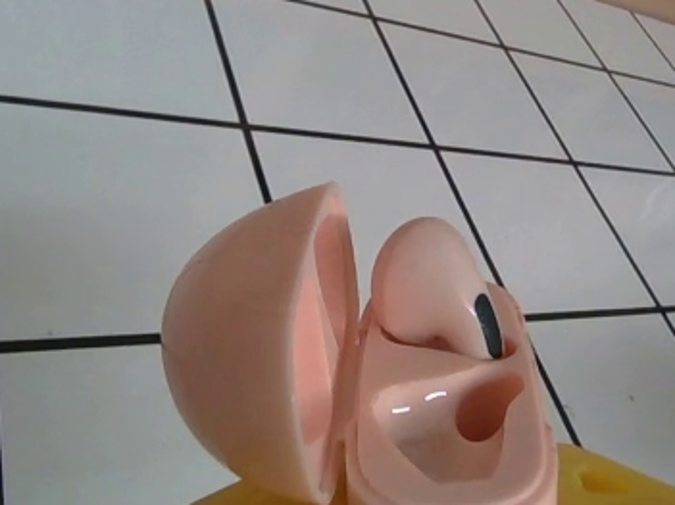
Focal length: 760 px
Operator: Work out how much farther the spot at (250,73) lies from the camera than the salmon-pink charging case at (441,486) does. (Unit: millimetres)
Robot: 278 mm.
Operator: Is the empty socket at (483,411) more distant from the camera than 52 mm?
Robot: Yes.
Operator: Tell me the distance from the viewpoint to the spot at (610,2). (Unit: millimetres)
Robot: 667 mm.
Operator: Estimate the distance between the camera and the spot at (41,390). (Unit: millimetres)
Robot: 223 mm.
